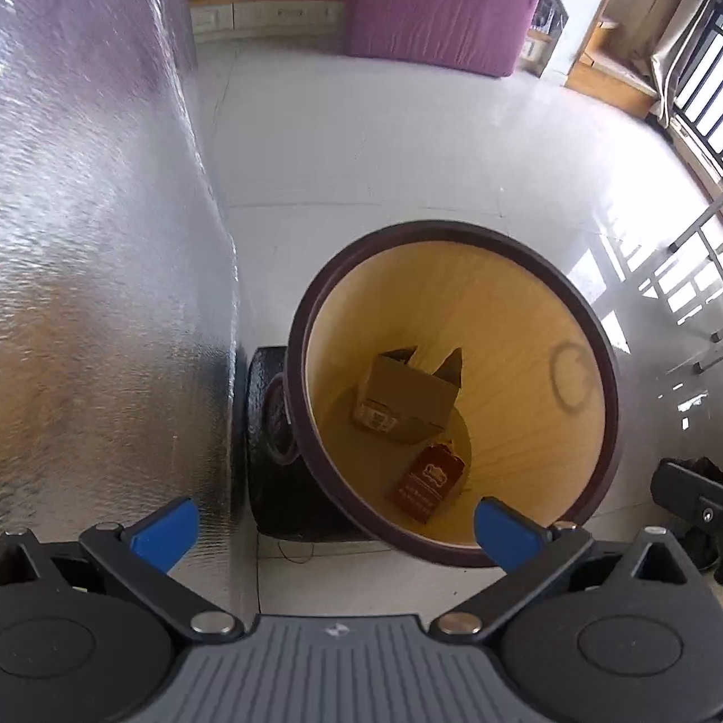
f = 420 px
- What's the distance between the round bin @ [611, 387] and the black textured block @ [276, 488]?
- 36.9 cm
- What's the distance between the small red packet @ [429, 482] and the brown cardboard box @ [409, 399]?
- 10.4 cm
- Estimate the camera's range to the small red packet @ [429, 482].
- 43.9 cm
